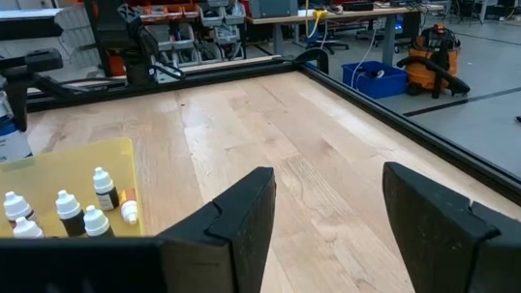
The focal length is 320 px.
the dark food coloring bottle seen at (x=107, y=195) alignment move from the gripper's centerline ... Left: 20.6 cm and down: 12.8 cm
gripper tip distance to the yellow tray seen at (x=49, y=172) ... 34.2 cm
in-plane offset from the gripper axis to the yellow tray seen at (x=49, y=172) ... Left: 26.8 cm and down: 10.7 cm
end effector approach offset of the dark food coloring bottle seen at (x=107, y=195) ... 17.4 cm
